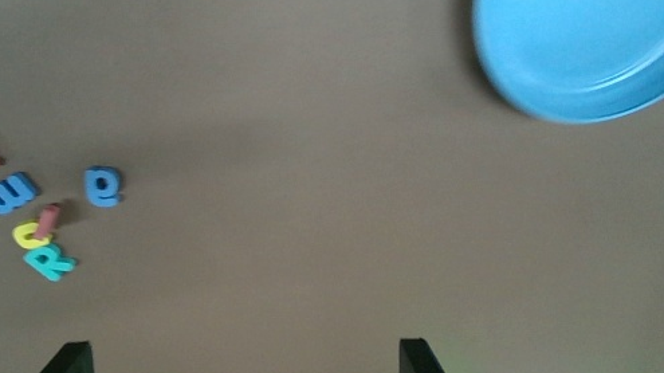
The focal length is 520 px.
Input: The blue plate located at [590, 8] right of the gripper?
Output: yes
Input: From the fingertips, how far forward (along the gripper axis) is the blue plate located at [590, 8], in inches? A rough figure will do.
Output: roughly 9 in
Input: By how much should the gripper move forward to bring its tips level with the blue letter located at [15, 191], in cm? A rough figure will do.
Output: roughly 24 cm
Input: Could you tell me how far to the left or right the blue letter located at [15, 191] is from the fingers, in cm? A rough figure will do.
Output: left 19 cm
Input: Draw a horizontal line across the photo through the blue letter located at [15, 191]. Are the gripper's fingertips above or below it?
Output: below
